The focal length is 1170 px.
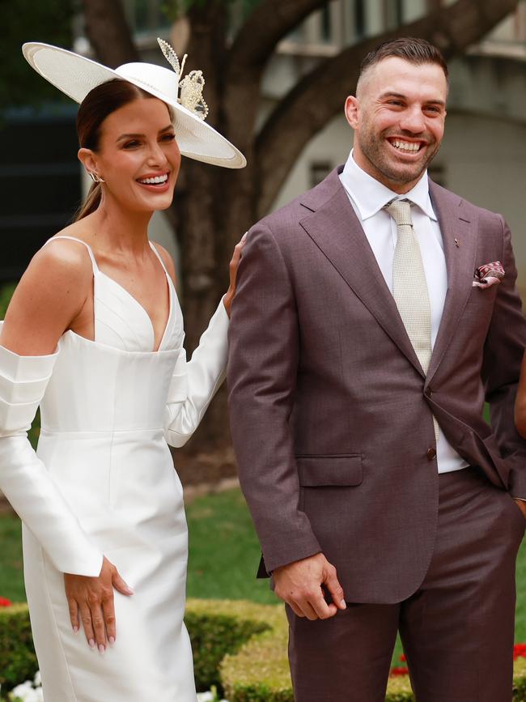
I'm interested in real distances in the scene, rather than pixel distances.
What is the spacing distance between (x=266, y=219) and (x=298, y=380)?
0.45m

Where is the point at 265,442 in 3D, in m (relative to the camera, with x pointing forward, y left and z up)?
(3.04, -0.01, -0.24)

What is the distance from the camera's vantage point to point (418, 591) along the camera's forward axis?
3.14 meters

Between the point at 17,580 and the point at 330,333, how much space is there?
16.1 feet

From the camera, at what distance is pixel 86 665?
3.04 m

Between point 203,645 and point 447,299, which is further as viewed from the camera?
point 203,645

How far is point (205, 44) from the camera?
9.14m

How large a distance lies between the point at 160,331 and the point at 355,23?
14.8 metres

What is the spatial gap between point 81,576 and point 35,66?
55.7 inches

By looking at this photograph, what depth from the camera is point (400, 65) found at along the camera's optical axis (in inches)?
124

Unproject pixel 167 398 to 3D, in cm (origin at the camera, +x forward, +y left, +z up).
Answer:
(346, 28, -14)

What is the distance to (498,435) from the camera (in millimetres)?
3426

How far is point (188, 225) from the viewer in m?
9.59

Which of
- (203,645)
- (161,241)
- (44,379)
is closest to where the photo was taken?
(44,379)

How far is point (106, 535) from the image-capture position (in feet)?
10.1

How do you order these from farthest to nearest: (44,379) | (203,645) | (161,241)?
(161,241), (203,645), (44,379)

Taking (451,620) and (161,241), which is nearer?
(451,620)

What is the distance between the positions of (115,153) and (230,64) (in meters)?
6.30

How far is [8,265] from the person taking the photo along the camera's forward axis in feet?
63.3

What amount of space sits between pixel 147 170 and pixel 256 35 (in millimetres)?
6071

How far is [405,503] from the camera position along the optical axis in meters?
3.10

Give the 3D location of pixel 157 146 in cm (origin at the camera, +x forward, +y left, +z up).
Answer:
(317, 29, 55)

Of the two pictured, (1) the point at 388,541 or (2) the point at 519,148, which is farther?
(2) the point at 519,148
